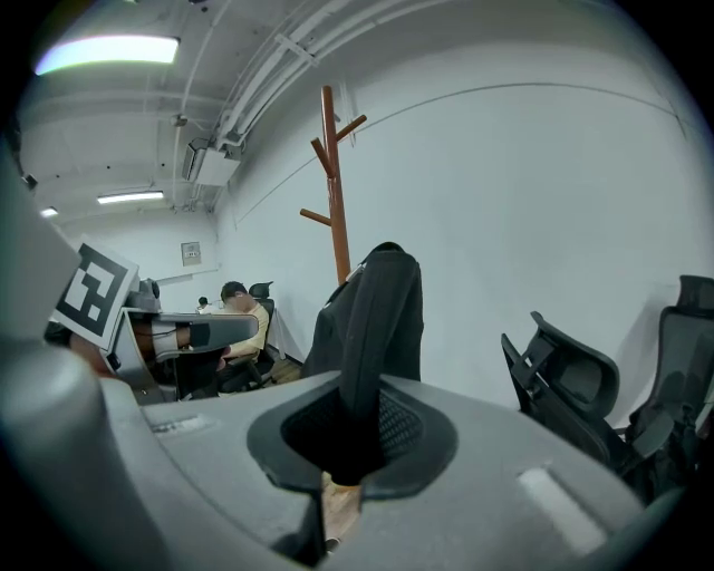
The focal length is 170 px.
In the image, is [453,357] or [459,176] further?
[453,357]

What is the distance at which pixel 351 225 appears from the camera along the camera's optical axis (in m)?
1.110

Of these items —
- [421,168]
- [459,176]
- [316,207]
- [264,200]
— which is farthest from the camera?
[264,200]

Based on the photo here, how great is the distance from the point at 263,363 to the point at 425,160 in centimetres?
186.5

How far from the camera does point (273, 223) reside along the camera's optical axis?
5.526ft

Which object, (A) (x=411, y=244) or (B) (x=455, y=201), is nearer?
(B) (x=455, y=201)

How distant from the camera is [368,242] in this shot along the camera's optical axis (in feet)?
3.464

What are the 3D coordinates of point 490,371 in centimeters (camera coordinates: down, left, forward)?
(47.4, -71.8, 72.3)

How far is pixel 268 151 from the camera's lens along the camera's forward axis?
1.600 m

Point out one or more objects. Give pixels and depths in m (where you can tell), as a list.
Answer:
- brown wooden coat rack [331, 189]: 0.335 m
- cap [375, 323]

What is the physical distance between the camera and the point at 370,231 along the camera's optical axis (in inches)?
40.68

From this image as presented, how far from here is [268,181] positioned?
1653mm

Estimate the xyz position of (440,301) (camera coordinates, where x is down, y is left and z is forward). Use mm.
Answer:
(88, -435, 849)

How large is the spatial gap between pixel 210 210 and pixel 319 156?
477.6 cm

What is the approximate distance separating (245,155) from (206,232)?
2337mm

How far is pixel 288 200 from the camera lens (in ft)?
4.854

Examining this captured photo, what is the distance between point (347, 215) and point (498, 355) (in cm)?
124.3

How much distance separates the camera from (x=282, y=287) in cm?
176.9
